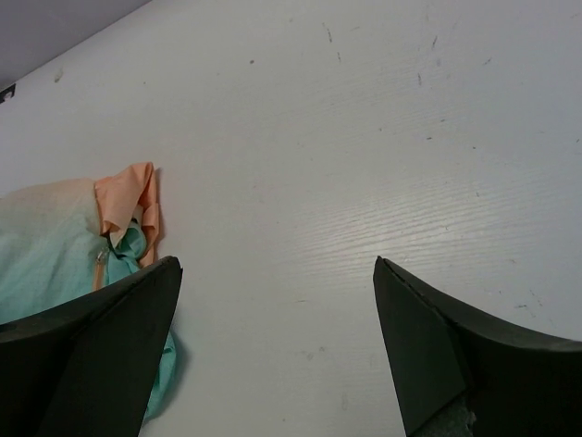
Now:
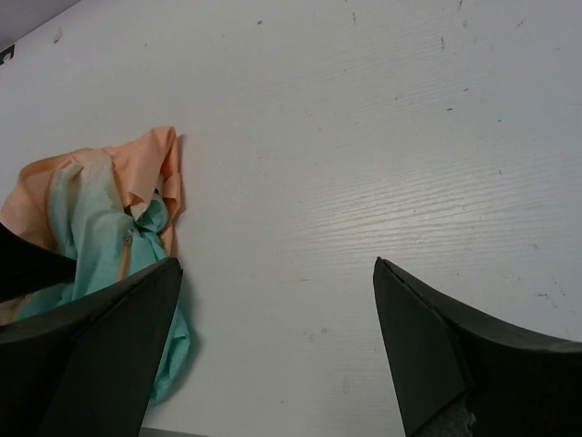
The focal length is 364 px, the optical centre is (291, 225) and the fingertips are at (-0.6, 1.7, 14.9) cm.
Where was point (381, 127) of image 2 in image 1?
[368, 155]
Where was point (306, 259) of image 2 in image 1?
[300, 281]
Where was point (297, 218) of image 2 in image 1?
[290, 242]
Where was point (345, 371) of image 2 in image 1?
[344, 388]
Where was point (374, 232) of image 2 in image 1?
[365, 253]
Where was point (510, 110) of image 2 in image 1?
[483, 138]
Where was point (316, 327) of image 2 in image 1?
[314, 345]
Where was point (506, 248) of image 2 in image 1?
[487, 264]
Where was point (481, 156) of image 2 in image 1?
[460, 180]
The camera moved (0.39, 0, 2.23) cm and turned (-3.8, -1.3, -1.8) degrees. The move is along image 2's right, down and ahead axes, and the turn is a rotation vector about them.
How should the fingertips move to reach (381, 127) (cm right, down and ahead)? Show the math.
In image 1: (368, 155)
Lens distortion: small
Without the rotation = (368, 155) rotated by (3.8, 1.3, 1.8) degrees = (380, 132)
Disparity in y = 132 - 127 = 5 px, too small to triangulate
Estimated depth ≈ 35.2 cm
Right of the camera ≈ 8.8 cm
Down from the camera ≈ -9.6 cm
From the fingertips = (right, down, depth) - fingertips = (8.8, -9.6, 35.2) - (-0.6, 1.7, 14.9) = (9.4, -11.3, 20.3) cm
If I closed now, would that point be between the fingertips? no
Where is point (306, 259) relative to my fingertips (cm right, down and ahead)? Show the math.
In image 1: (300, 281)
Lens distortion: small
Without the rotation = (300, 281) rotated by (3.8, 1.3, 1.8) degrees = (307, 257)
Disparity in y = 257 - 259 = -2 px, too small to triangulate
Estimated depth ≈ 36.5 cm
Right of the camera = (x - centre x) · depth / focal length = (306 - 291) · 36.5 / 364 = 1.5 cm
Down from the camera = (y - centre y) · depth / focal length = (259 - 225) · 36.5 / 364 = 3.4 cm
From the fingertips = (right, down, depth) - fingertips = (1.5, 3.4, 36.5) - (-0.6, 1.7, 14.9) = (2.1, 1.7, 21.6) cm
If I closed now, would that point be between the fingertips? no
